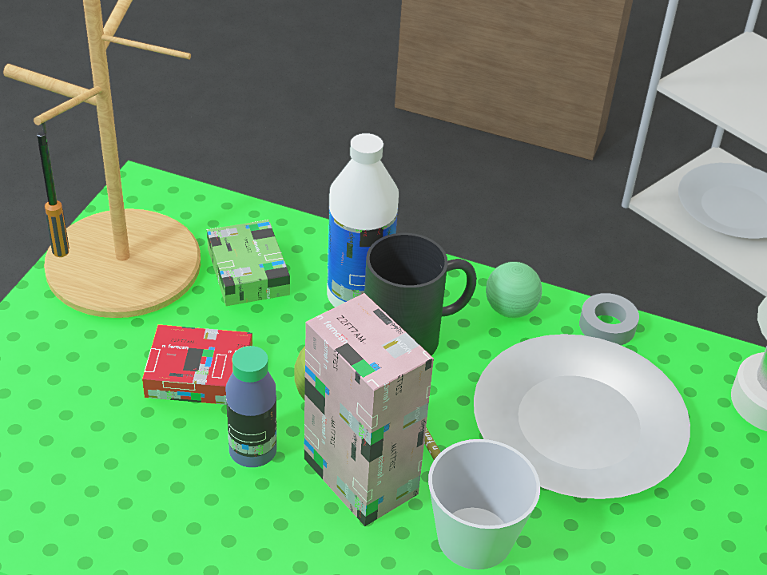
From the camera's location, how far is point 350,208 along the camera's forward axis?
3.897 feet

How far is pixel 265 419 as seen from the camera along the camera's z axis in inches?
43.02

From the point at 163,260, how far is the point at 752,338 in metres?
1.239

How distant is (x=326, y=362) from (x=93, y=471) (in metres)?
0.254

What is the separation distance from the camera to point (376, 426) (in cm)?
100.3

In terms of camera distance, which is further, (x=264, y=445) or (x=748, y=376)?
(x=748, y=376)

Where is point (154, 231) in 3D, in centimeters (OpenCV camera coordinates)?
(-24.2, -6.0, 133.5)

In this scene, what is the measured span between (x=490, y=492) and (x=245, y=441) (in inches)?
8.57

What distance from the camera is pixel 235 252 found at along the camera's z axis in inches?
50.97

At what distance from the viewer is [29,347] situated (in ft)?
4.013

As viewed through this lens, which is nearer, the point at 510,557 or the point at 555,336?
the point at 510,557

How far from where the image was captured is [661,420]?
3.876 feet

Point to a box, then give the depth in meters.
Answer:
[365, 406], 0.993 meters

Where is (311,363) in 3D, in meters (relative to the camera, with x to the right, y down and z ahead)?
(-0.059, 0.063, 1.043)

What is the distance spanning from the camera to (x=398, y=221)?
7.747 feet

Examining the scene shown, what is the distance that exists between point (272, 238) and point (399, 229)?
1042mm

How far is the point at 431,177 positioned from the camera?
2.463m
